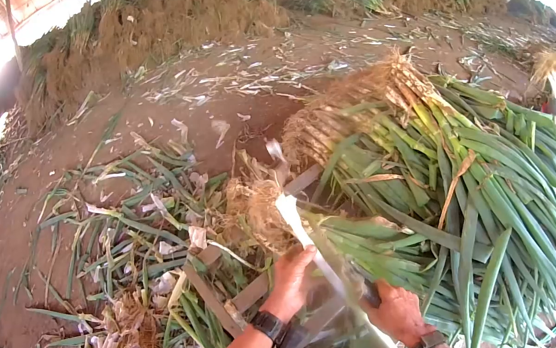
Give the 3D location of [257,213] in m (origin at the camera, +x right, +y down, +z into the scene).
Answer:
(-0.044, 0.084, 0.611)

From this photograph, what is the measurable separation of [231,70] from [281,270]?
1.967 meters

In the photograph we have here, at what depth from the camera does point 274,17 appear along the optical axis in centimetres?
286.8

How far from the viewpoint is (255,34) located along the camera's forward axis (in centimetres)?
271.9

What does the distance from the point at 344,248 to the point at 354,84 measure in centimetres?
62.0

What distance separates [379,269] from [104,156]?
5.661ft

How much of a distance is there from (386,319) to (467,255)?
0.234 m

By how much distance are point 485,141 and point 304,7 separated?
372.2 cm

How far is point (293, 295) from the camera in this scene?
1.523ft

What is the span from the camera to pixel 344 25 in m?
3.095

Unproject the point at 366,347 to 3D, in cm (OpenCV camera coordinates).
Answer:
(18.4, 38.8, 53.2)

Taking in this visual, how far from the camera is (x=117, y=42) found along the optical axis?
6.867ft

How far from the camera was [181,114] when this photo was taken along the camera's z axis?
5.864 feet

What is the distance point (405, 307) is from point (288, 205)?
294 mm

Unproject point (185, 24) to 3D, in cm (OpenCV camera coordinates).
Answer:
(-97.6, -146.7, 244.9)

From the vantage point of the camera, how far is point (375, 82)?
0.871 meters

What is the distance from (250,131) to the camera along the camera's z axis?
1594 mm

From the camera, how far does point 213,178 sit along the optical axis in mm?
1398
